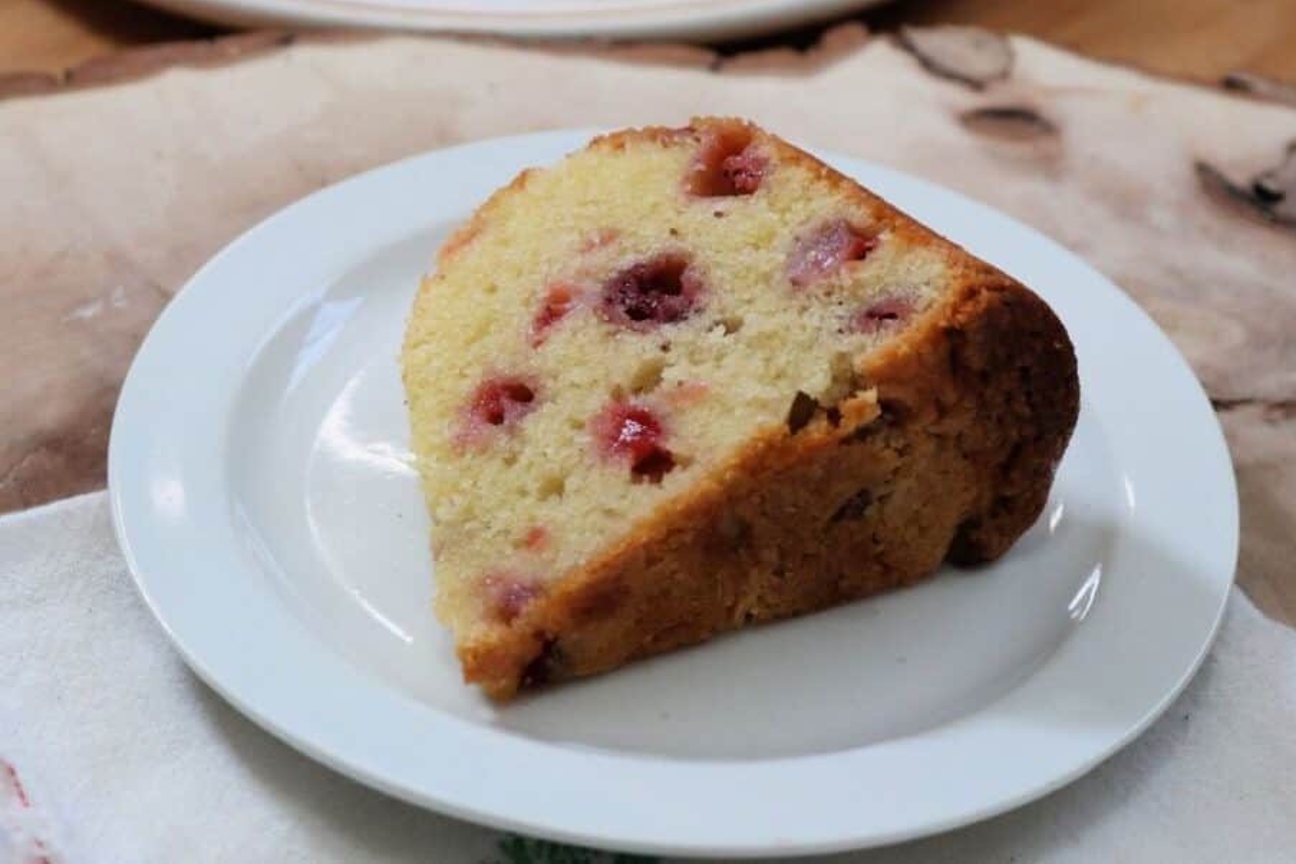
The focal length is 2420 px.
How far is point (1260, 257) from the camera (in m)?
0.492
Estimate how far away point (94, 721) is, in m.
0.353
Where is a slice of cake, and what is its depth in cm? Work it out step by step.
Pixel: (709, 401)
Edge pixels: (415, 448), (1067, 342)
Size in pixels = √((1067 − 415)² + (448 − 342)²) = 661 px
Actual size ≈ 10.2 cm
Depth = focal length × actual size / size in pixels = 2420 × 10.2 / 661 = 37.3 cm
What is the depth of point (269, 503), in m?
0.380
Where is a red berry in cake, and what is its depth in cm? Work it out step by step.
Pixel: (653, 293)
Edge pixels: (599, 309), (699, 279)
Size in pixels = √((699 − 599)² + (309 − 279)²) = 104 px
Actual size ≈ 1.7 cm
Depth = focal length × actual size / size in pixels = 2420 × 1.7 / 104 = 39.6 cm
